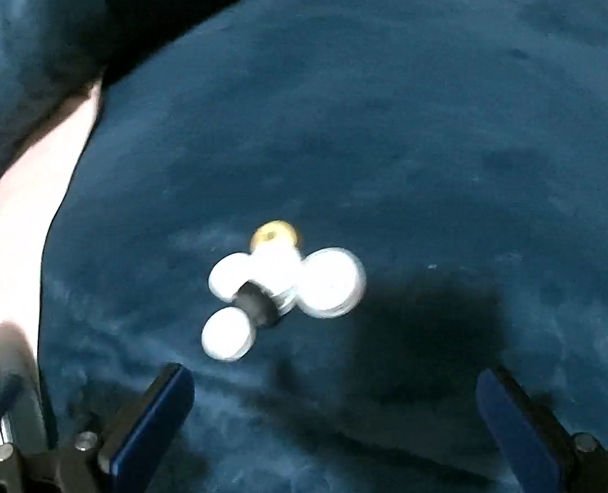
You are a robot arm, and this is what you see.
Prompt: In this picture, how far from the camera is the spot at pixel (x=577, y=340)?
a. 27.3 cm
b. 14.7 cm
Response: b. 14.7 cm

Prompt: How far would I have to move to get from the tan disc at (x=274, y=232) to the blue plush cushion at (x=447, y=146) in a straight line?
a. 13.1 cm
b. 27.5 cm
Response: a. 13.1 cm

Prompt: What's farther from the viewpoint: the blue plush cushion at (x=447, y=146) or the spot at pixel (x=153, y=424)?
a. the blue plush cushion at (x=447, y=146)
b. the spot at pixel (x=153, y=424)
Response: a. the blue plush cushion at (x=447, y=146)

